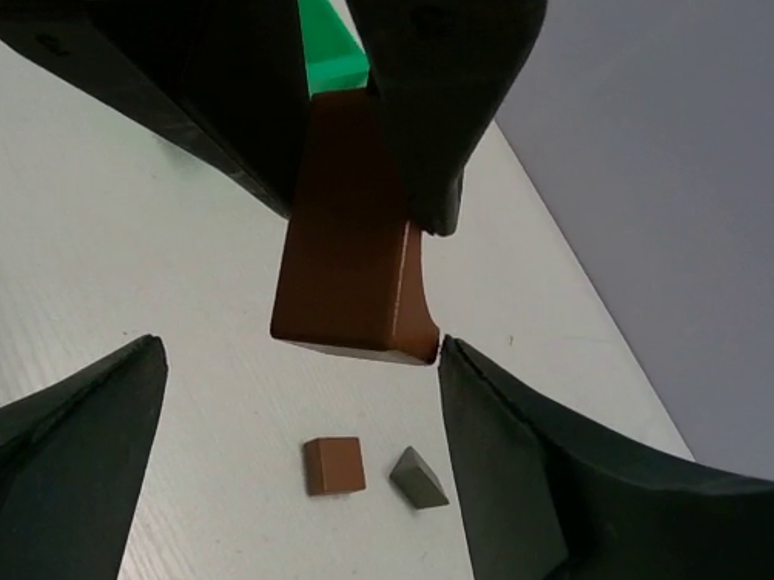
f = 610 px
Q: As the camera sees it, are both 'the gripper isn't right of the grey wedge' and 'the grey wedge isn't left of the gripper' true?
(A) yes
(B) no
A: (A) yes
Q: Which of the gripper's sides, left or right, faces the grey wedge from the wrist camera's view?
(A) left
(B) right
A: (B) right
